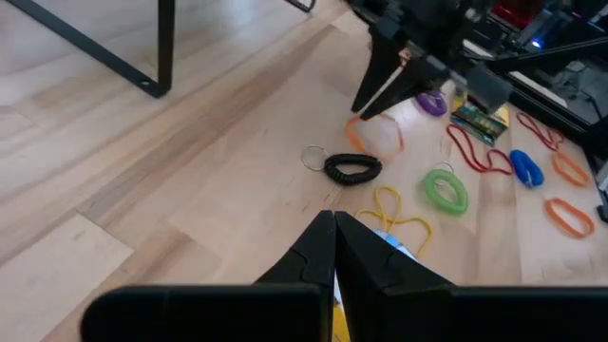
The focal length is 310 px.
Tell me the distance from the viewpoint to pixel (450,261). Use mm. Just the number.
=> 264
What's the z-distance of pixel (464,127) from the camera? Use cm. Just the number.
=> 41.7
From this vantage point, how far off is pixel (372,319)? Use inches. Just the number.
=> 2.5
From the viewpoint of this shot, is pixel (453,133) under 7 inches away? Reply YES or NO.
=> NO
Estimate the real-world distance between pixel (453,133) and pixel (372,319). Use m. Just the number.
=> 0.389
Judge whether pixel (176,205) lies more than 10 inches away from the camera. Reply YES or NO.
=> NO
